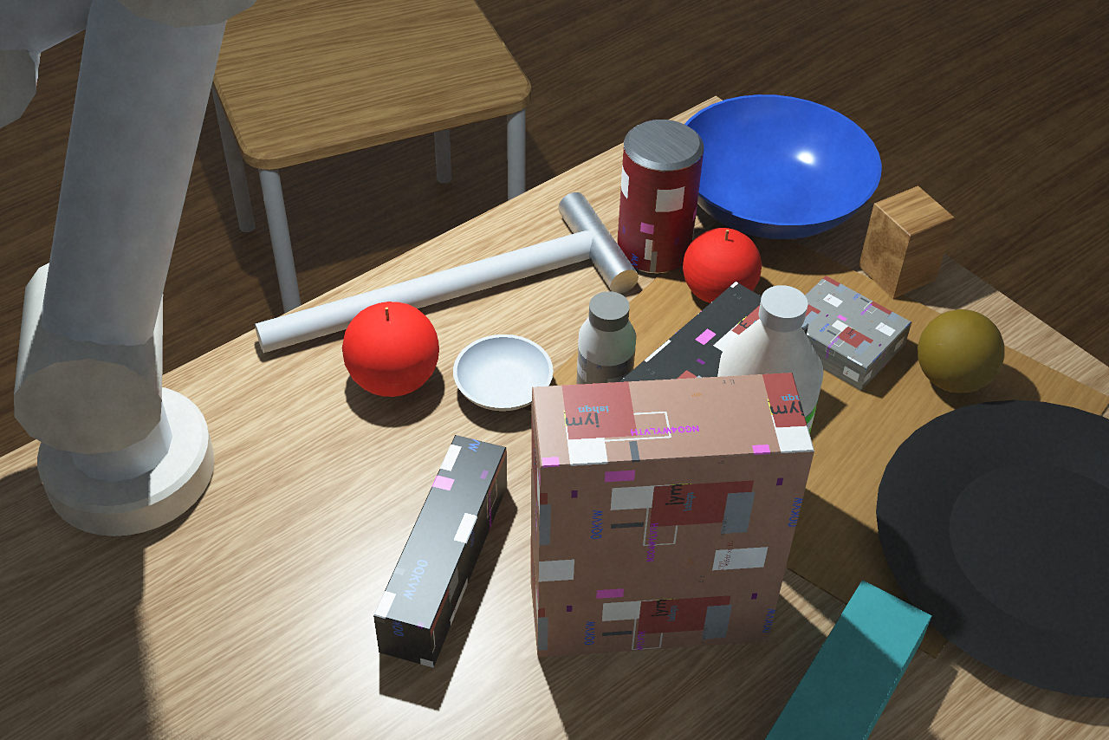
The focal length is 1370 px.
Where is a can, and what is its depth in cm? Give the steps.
Location: (658, 194)
Opposite edges: (655, 273), (665, 120)
Apparent span = √((665 - 655)² + (273 - 120)²) = 153 px
Actual span ≈ 13.2 cm
Distance from the camera = focal length · actual span / apparent span = 1370 · 13.2 / 153 = 118.2 cm
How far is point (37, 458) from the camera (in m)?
1.01
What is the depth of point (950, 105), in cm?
279.4
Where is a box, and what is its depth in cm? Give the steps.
Location: (663, 510)
Opposite edges: (531, 522), (799, 507)
Apparent span = √((799 - 531)² + (522 - 507)²) = 268 px
Actual span ≈ 16.4 cm
Distance from the camera = focal length · actual span / apparent span = 1370 · 16.4 / 268 = 83.8 cm
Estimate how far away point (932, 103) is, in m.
2.80
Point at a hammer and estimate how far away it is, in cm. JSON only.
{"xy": [469, 278], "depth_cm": 116.1}
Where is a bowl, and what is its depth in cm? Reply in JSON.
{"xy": [782, 165], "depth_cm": 129.2}
